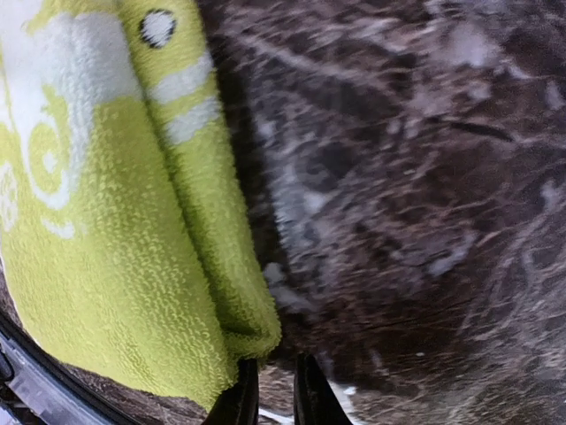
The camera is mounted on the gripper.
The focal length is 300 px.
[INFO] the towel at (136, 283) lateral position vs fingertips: Left: 3.3 centimeters
